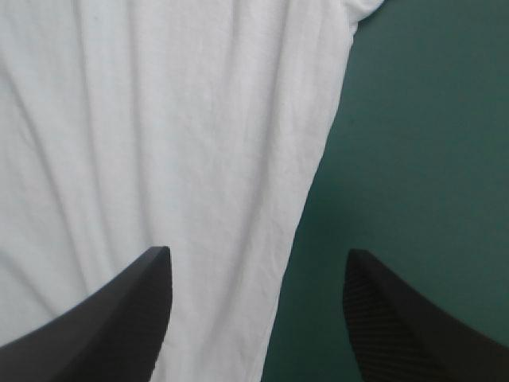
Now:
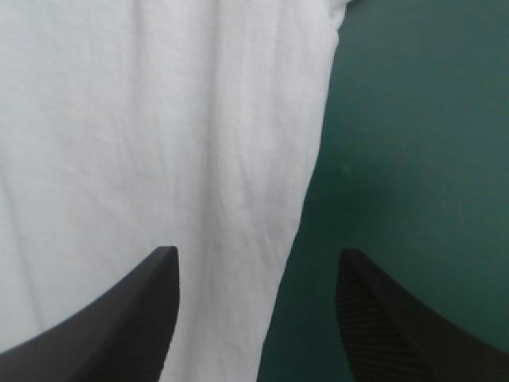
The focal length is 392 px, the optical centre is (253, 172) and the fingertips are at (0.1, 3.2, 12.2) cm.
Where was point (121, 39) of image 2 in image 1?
[223, 37]
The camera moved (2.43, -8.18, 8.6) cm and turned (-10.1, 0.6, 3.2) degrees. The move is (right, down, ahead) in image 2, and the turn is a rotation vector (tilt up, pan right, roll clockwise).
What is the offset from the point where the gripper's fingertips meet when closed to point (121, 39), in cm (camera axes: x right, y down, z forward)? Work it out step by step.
Same point in image 1: (223, 37)
Lens distortion: small
Without the rotation = (223, 37) rotated by (10.1, -0.6, -3.2) degrees = (206, -44)
Disparity in x = 206 - 121 = 85 px
Pixels from centre = 206 - 253 = -47 px
Depth = (focal length * move right - pixels from centre * move ahead) / disparity = (392 * 2.43 - (-47) * 8.6) / 85 = (952.56 - (-404.2)) / 85 = 1356.76 / 85 = 16.0 cm
Right of the camera = (x - centre x) * depth / focal length = (121 - 253) * 16.0 / 392 = -5.4 cm
Down from the camera = (y - centre y) * depth / focal length = (39 - 172) * 16.0 / 392 = -5.4 cm
From the fingertips = (right, down, depth) - fingertips = (-5.4, -5.4, 16.0) - (0.1, 3.2, 12.2) = (-5.5, -8.6, 3.8) cm
Between the fingers? no
